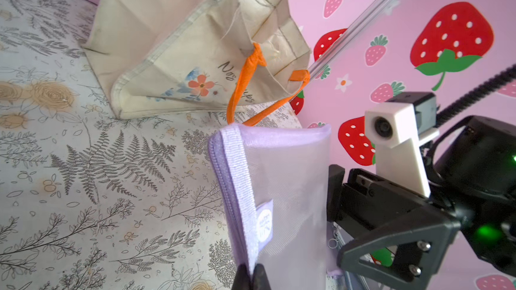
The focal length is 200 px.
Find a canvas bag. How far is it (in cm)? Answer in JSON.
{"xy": [177, 28], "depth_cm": 23.4}
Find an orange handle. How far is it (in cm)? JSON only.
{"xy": [300, 75], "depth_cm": 37.4}
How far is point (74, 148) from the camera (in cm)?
24.9
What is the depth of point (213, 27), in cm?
24.5
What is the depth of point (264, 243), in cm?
10.4
